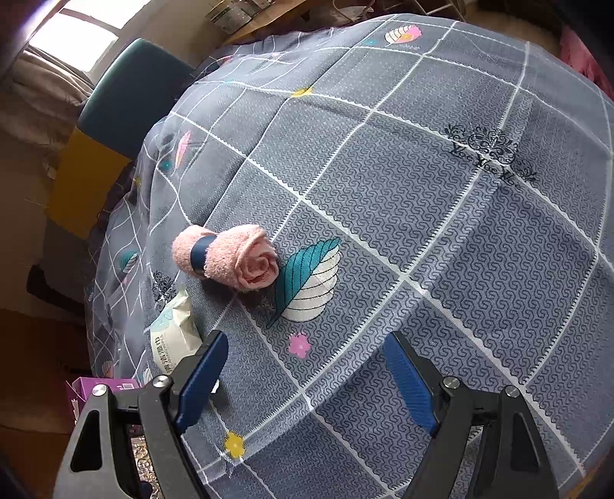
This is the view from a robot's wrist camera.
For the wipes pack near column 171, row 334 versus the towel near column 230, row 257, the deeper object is the wipes pack.
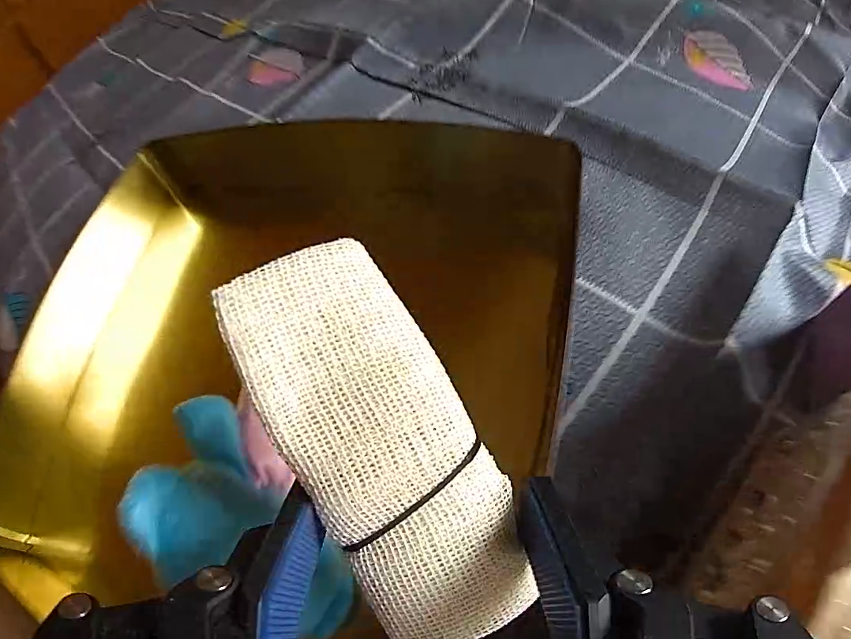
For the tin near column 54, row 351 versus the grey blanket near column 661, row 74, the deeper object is the grey blanket.
